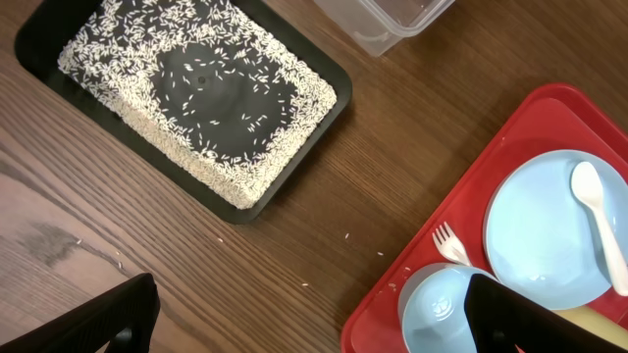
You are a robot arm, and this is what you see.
### How far is the black tray at (x=57, y=20) displaced vertically from the end effector's aim, in the end effector frame?
Offset is 7.5 cm up.

### What distance along the pointing axis separates the jaws from the red tray at (x=556, y=122)?
29.3 cm forward.

### Suppose you drive the end effector forward by 40 cm. Would you still come up short of the plate at (x=542, y=236)? Write 1 for yes and 0 for no.
0

### Do you need to move left to be aligned with the red tray at (x=556, y=122)? Write 1 for yes and 0 for no.
0

### distance gripper fingertips→the white spoon at (x=587, y=189)?
About 41.8 cm straight-line.

